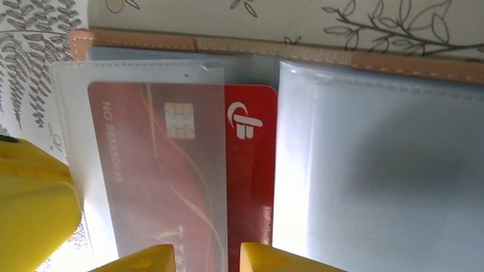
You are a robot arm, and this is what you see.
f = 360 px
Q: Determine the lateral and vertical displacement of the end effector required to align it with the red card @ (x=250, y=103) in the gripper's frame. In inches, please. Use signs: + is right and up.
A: +0.4, +1.5
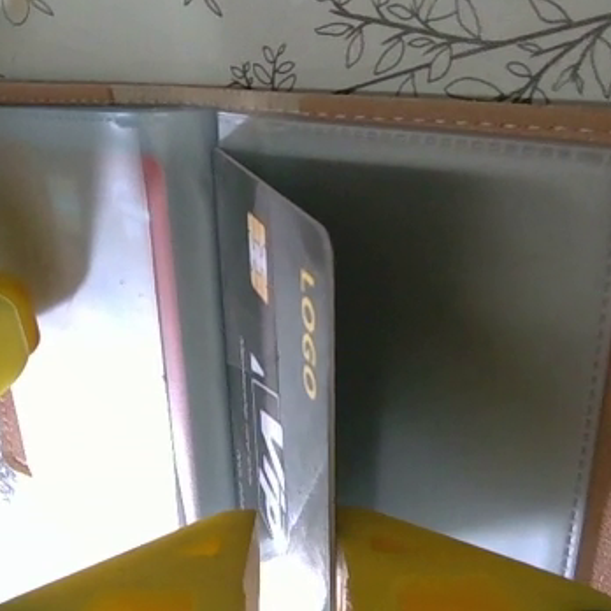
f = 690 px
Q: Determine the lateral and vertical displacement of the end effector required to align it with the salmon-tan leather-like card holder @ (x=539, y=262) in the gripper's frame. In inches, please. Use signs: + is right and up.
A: +1.3, +1.4
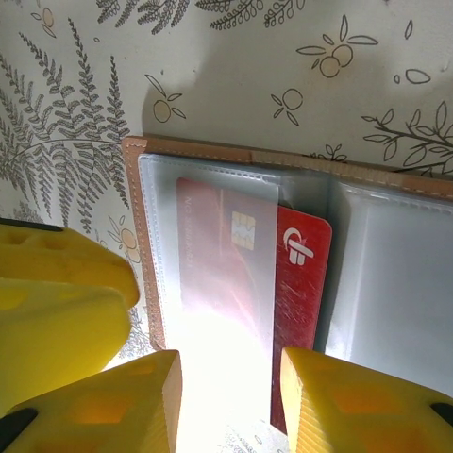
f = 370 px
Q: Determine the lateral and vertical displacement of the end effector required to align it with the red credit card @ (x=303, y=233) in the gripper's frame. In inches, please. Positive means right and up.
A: +0.7, +1.1
